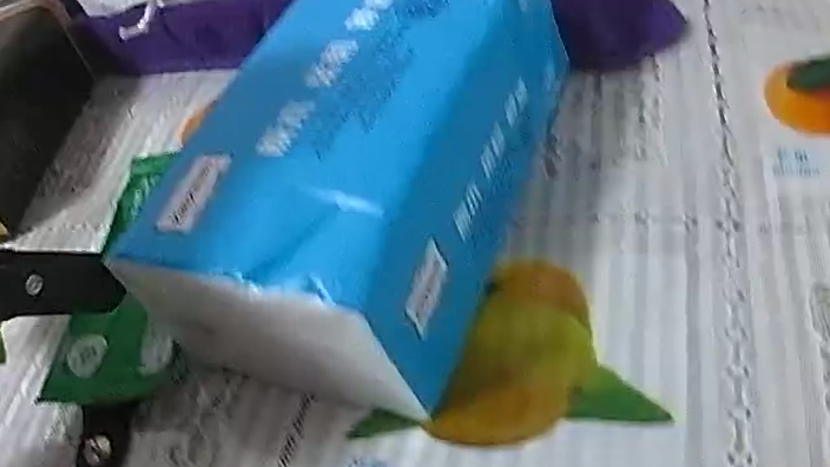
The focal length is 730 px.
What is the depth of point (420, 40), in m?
0.20
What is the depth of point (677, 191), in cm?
22.8
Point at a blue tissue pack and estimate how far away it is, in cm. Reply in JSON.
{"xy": [321, 234], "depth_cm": 17.1}
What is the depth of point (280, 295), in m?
0.17
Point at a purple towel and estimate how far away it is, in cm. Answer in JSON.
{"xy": [616, 20], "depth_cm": 27.0}
